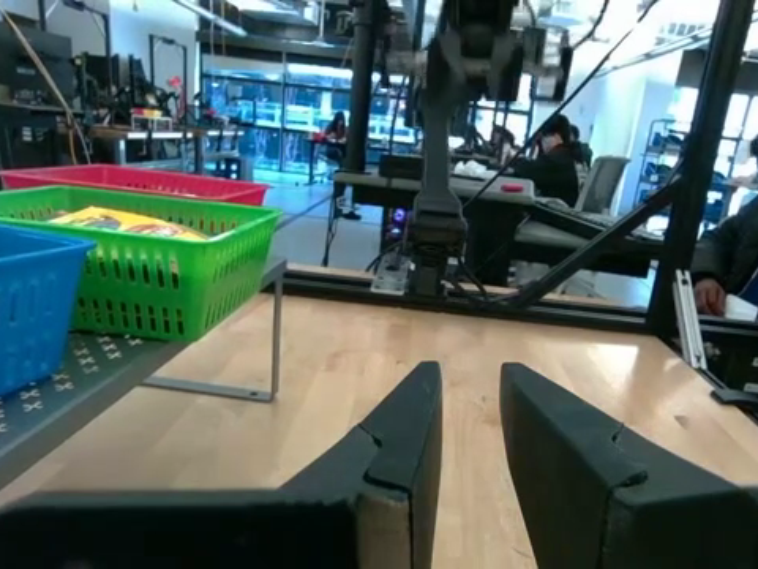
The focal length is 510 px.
How far does the TCP still need to travel forward to reach the level of the green basket at [163, 286]? A rough figure will do.

140 mm

Estimate how far the green basket at [163, 286] sits to the left or right of the gripper tips. A rough figure will do.

left 140 mm

